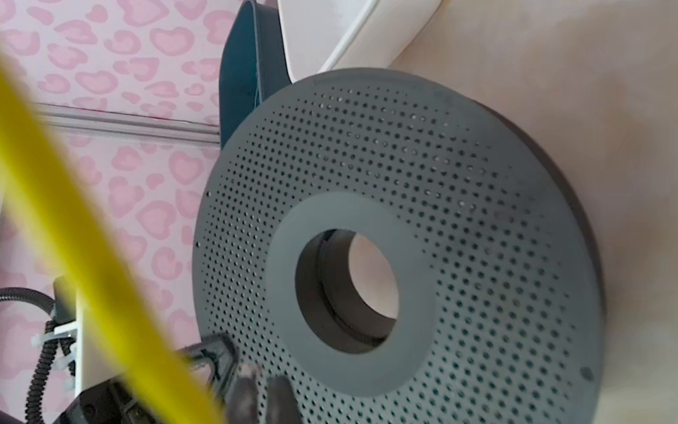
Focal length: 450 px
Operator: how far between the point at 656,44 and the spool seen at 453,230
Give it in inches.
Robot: Around 4.6 inches.
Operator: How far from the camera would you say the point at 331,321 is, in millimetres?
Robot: Approximately 252 millimetres.
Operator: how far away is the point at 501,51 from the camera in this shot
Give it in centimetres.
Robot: It's roughly 28.4 centimetres from the lens.
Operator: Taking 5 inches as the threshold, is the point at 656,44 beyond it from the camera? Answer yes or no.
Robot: Yes.
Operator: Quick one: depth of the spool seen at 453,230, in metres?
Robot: That's 0.210 metres.
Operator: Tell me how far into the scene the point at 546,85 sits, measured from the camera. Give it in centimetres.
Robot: Its depth is about 25.9 centimetres.
